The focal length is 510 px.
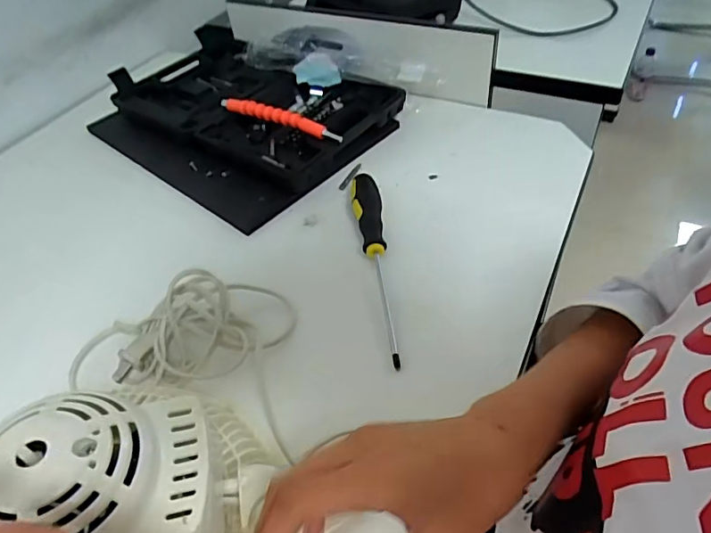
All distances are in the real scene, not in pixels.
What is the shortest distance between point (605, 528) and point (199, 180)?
51.3 centimetres

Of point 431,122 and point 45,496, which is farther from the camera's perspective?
point 431,122

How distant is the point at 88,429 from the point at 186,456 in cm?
4.8

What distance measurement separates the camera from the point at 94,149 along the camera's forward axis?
0.66 meters

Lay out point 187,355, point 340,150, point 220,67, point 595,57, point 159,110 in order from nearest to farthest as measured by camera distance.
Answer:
1. point 187,355
2. point 340,150
3. point 159,110
4. point 220,67
5. point 595,57

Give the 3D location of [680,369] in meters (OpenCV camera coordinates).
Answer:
(0.141, 0.045, 0.215)

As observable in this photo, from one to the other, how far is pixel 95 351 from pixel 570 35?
2.550ft

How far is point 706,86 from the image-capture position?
2101 millimetres

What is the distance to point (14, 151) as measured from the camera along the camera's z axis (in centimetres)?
68.5

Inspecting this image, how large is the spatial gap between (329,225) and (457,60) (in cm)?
27.7

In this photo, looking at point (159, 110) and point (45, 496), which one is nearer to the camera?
point (45, 496)

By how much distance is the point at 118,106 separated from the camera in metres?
0.68

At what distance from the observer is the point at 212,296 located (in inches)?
16.85

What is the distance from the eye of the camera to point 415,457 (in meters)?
0.23

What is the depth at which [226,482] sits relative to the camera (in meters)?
0.29

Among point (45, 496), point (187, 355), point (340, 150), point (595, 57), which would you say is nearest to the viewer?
point (45, 496)

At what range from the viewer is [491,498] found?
9.12 inches

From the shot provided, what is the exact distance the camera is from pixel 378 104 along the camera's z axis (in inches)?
24.71

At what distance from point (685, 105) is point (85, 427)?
2.53m

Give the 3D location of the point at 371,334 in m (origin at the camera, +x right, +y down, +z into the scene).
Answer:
(0.014, 0.058, 0.430)

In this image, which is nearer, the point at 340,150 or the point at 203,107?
the point at 340,150

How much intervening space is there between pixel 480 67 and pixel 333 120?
0.20m

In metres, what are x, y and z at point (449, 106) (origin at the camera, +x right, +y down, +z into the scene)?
(0.122, -0.209, 0.655)
